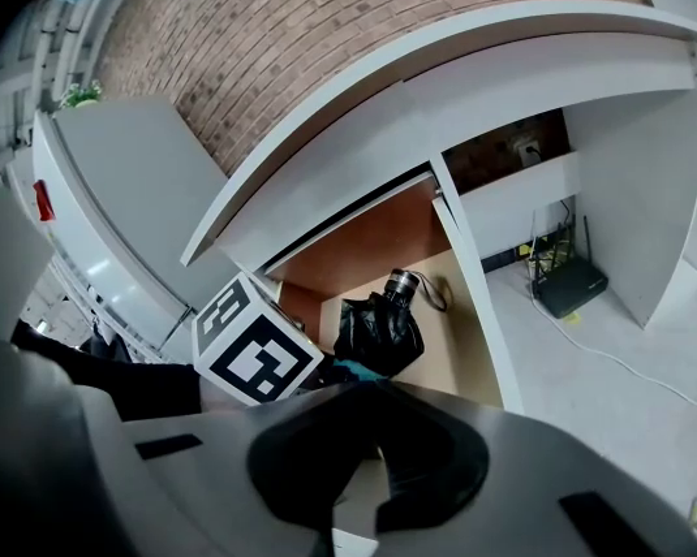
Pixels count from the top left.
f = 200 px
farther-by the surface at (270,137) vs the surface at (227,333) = 2 cm
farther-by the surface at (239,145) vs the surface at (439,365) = 48 cm
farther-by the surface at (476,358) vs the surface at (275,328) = 6 cm
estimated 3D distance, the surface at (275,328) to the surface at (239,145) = 91 cm
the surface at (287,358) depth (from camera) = 12 cm
